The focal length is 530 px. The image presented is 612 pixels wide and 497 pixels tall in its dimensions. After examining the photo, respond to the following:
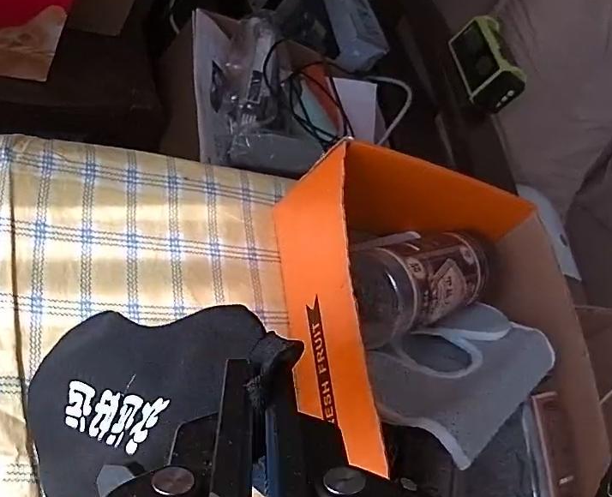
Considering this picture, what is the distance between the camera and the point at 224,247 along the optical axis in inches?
14.13

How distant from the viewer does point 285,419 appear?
0.099 m

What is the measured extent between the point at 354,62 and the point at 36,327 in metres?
0.770

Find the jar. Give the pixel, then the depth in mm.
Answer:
[423,281], 337 mm

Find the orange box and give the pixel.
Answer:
(329, 341)

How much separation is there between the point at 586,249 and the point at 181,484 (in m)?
1.415

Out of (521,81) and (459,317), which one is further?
(521,81)

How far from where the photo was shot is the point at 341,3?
36.05 inches

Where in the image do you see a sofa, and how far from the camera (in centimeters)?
[603,75], 96.5 centimeters

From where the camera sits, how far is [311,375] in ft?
1.041

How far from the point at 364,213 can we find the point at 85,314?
0.224 metres

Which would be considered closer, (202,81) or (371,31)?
(202,81)

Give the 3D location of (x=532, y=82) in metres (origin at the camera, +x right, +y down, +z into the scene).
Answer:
(0.426, -0.303, 0.886)

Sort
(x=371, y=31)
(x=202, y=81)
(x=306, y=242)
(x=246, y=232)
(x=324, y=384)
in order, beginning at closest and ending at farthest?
(x=324, y=384)
(x=306, y=242)
(x=246, y=232)
(x=202, y=81)
(x=371, y=31)

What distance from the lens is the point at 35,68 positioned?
51.3cm

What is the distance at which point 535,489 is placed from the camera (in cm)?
35.3

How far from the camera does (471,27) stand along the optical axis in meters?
0.777

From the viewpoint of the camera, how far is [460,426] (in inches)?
11.29

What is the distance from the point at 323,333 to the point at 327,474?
22.5 cm

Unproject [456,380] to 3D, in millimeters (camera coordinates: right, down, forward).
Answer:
(102, 88, 339)
